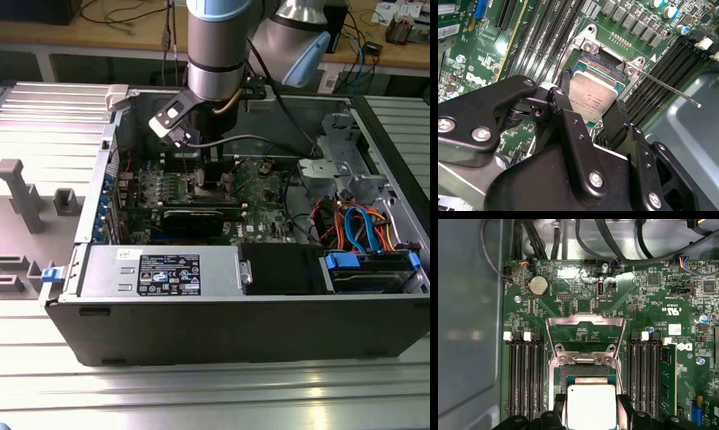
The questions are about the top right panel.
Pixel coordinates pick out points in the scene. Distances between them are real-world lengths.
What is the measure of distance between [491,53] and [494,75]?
0.021 metres

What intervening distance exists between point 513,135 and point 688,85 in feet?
0.683

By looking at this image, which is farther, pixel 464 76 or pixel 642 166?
pixel 464 76

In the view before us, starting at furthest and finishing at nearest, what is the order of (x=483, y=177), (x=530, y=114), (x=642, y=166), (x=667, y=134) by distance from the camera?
(x=667, y=134)
(x=530, y=114)
(x=642, y=166)
(x=483, y=177)

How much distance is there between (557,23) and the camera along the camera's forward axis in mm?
147

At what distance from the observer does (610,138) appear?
0.136 metres

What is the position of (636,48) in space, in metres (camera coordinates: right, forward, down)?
(0.054, 0.160, -0.051)

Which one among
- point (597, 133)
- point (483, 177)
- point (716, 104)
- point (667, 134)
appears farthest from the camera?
point (597, 133)

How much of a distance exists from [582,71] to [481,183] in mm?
106

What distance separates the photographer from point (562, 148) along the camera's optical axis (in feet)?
0.253

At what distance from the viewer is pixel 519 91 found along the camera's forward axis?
3.68 inches

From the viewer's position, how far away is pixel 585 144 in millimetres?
76

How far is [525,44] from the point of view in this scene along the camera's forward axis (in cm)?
15.4

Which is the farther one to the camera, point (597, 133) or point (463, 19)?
point (597, 133)

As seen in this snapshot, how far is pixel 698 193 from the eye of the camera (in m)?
0.086

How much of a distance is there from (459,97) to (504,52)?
4.08 inches

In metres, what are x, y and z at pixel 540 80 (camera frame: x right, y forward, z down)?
(-0.037, 0.173, -0.024)

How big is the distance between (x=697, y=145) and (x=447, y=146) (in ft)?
0.582

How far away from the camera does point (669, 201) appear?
9.2 cm

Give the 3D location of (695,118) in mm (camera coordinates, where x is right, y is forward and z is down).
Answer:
(113, 165, 13)

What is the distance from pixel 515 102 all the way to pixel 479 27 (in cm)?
10.0

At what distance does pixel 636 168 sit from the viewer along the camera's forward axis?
82mm

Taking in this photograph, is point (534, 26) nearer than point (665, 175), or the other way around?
point (665, 175)
